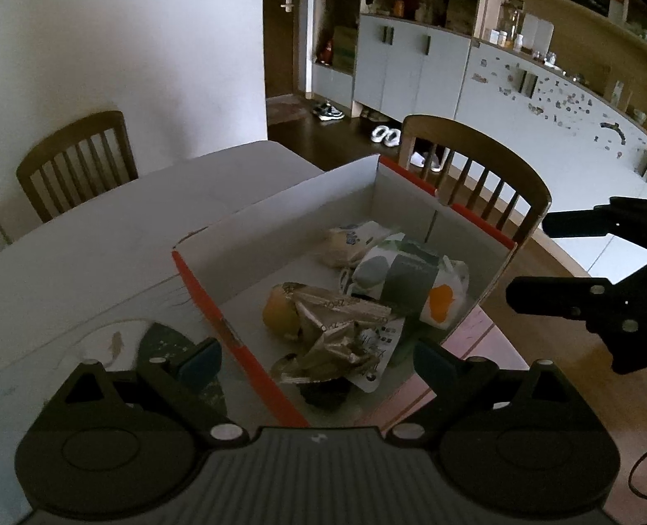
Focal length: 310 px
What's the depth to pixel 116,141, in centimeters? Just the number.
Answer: 85.9
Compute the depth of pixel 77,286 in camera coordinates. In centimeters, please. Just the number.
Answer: 35.1
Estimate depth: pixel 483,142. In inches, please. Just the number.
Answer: 27.0
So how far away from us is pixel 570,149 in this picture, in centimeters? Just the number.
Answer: 120.6
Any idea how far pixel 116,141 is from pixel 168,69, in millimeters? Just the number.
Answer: 319
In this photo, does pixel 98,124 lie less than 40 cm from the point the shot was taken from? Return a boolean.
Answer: false
